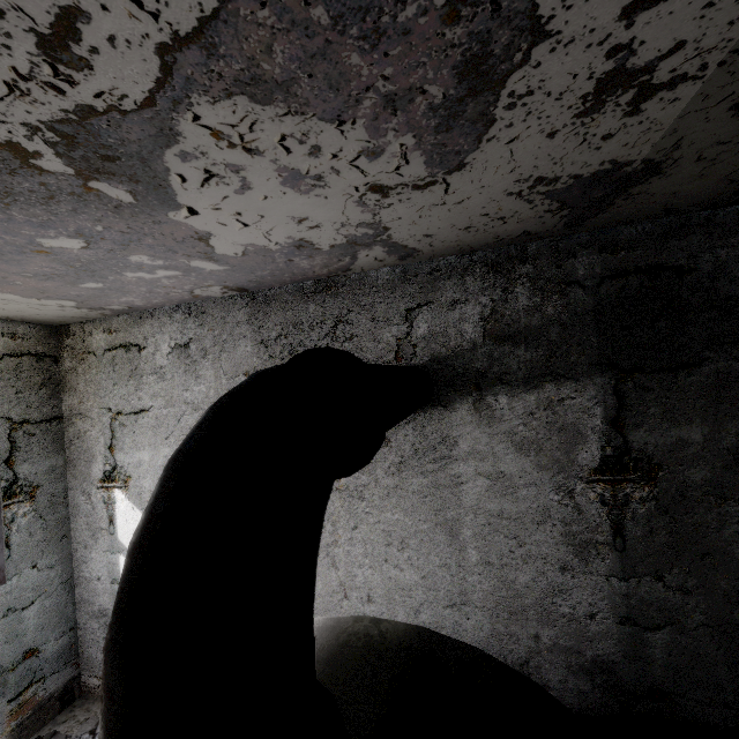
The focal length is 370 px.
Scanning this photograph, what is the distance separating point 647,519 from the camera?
14.4ft

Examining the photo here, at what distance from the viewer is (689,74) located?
6.98ft

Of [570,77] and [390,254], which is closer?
[570,77]

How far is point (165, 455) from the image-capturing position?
20.8 feet

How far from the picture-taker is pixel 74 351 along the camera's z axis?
6.91 metres

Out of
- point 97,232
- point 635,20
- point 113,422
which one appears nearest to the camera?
point 635,20

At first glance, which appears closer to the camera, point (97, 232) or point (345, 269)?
point (97, 232)

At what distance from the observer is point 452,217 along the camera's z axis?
149 inches

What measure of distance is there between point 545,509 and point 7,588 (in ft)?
27.4

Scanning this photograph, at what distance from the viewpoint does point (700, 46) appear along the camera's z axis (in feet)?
6.37

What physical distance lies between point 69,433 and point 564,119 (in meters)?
8.73

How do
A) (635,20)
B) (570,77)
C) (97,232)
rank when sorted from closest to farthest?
1. (635,20)
2. (570,77)
3. (97,232)

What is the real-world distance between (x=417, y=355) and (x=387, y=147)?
299 centimetres

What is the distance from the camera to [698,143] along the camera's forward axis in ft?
9.36

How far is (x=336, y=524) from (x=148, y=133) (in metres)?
5.02

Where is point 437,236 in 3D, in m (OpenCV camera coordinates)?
(0.78, -1.54, 4.27)

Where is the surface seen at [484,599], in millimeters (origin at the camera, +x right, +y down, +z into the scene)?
(1526, 3059, 4906)

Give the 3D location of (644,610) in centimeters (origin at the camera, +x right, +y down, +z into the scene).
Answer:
(328, 287, 441)

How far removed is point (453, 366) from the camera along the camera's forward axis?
5.02m

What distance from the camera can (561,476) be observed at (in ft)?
15.3

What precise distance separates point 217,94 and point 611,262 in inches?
179

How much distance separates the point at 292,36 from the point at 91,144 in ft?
4.83

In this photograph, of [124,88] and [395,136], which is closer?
[124,88]
